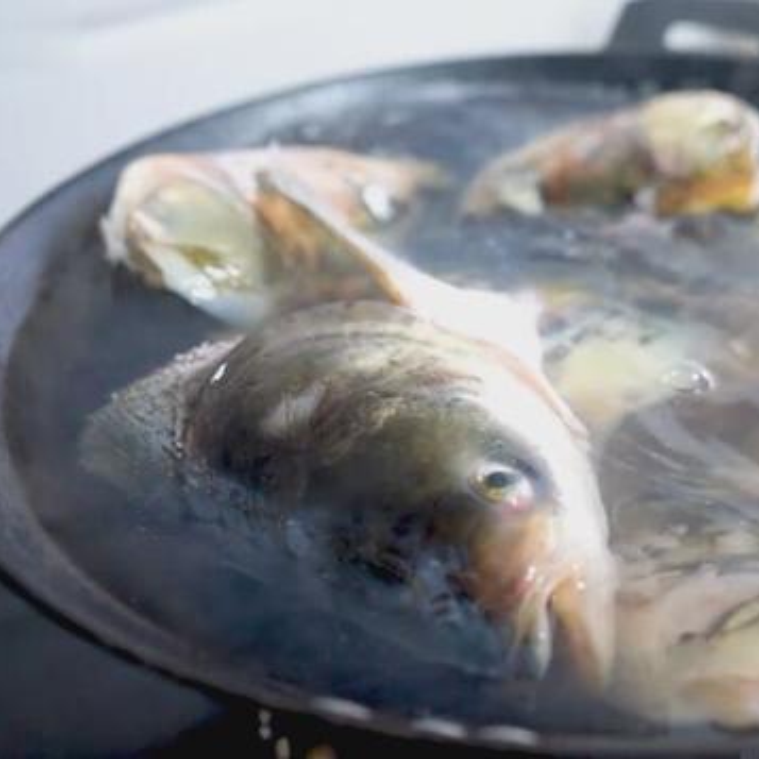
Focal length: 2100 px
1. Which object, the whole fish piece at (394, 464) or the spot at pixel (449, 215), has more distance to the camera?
spot at pixel (449, 215)
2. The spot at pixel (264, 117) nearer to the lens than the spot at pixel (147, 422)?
No.
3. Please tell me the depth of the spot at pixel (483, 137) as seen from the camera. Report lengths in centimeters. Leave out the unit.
82.3
